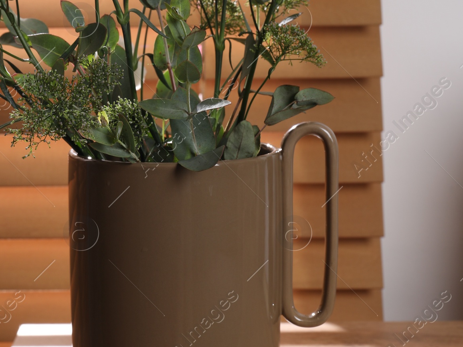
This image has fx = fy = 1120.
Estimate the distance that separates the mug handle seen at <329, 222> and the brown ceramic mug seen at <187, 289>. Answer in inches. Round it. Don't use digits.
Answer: Four inches
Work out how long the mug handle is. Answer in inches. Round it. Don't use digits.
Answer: Four inches
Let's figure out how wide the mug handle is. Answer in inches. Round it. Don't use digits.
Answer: One inch
